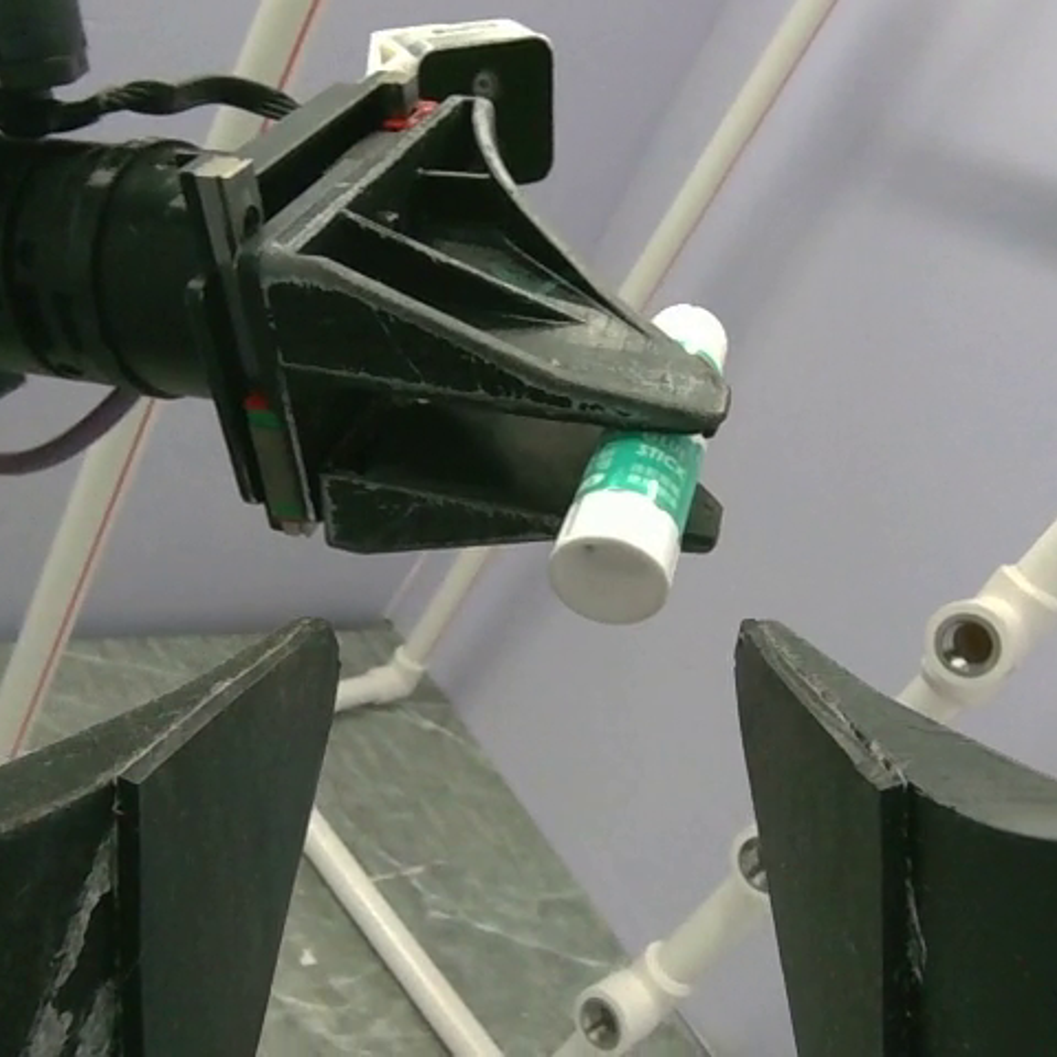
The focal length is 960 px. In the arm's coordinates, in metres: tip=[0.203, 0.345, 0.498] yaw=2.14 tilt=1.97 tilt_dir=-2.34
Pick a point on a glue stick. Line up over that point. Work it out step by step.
Glue stick: pixel (641, 507)
Spot straight below the gripper: (535, 643)
Error right in the picture ~ 0.006 m
Error up in the picture ~ 0.011 m
Picture right, in the arm's axes = (cos(yaw), sin(yaw)) = (cos(2.14), sin(2.14)) = (-0.539, 0.842)
Picture up, in the arm's axes = (-sin(yaw), cos(yaw)) = (-0.842, -0.539)
Move = error right * picture right + error up * picture up = 0.006 * (-0.539, 0.842) + 0.011 * (-0.842, -0.539) = (-0.012, -0.001) m
Target = tip + move = (0.203, 0.345) + (-0.012, -0.001) = (0.191, 0.344) m
Distance to move = sqrt((-0.012)**2 + (-0.001)**2) = 0.012 m
Lined up before the move (within 0.02 m)? 0.012 < 0.02, so yes
